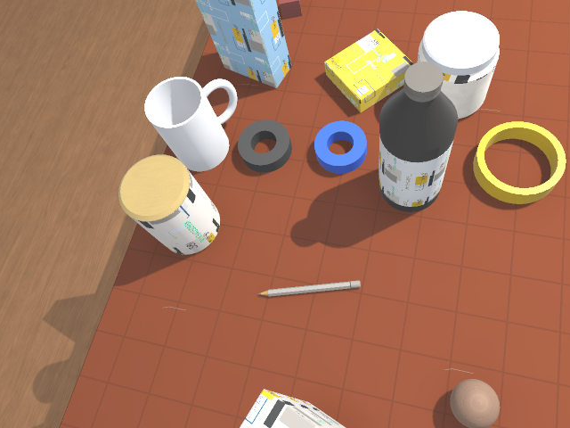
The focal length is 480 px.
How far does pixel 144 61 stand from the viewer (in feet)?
6.336

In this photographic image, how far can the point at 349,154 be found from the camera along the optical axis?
561mm

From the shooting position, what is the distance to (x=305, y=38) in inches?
26.24

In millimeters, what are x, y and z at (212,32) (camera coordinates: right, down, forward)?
(-90, -226, 606)

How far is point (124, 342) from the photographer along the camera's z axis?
1.771 feet

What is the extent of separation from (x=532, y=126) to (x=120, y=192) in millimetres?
448

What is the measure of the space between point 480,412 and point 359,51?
43.2 centimetres

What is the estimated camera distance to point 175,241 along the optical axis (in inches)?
20.60

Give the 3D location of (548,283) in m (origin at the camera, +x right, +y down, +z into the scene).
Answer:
(0.269, 0.071, 0.484)

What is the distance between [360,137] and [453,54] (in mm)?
135

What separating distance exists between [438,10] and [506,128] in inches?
8.52

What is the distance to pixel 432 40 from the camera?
0.511 metres

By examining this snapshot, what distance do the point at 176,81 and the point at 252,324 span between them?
0.283 meters

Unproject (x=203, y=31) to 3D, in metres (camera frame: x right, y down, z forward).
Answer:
(-0.324, -0.727, 1.940)

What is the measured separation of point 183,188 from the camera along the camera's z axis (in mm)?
475

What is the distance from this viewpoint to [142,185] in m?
0.485

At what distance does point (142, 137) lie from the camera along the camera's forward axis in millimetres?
1783

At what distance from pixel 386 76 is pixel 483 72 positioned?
12.0 cm
